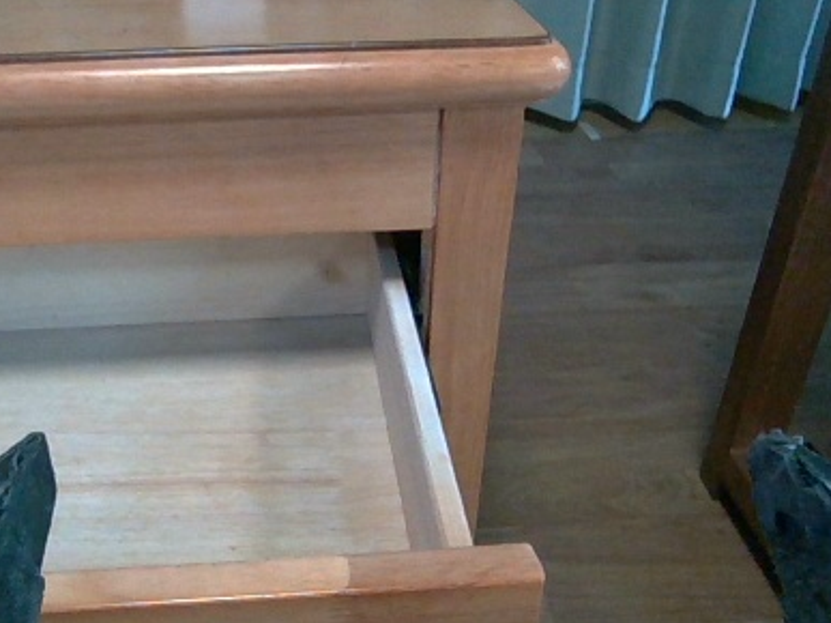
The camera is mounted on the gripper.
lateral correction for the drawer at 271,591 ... left
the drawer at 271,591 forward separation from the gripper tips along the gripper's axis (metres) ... 0.082
